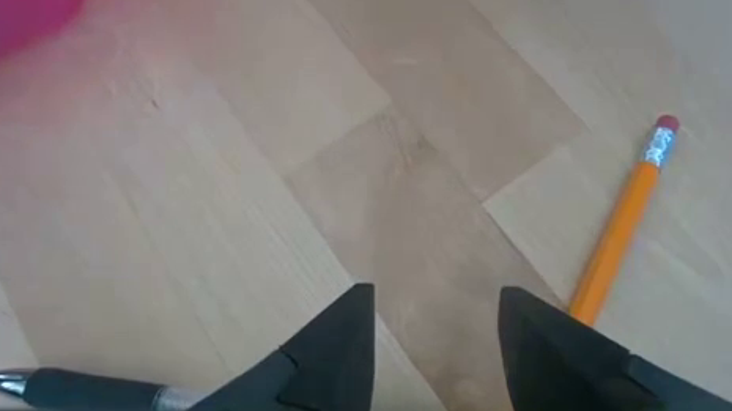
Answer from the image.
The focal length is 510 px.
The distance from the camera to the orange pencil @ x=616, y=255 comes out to 150 mm.
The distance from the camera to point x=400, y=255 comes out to 160 mm.
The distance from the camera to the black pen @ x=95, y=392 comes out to 144 mm.
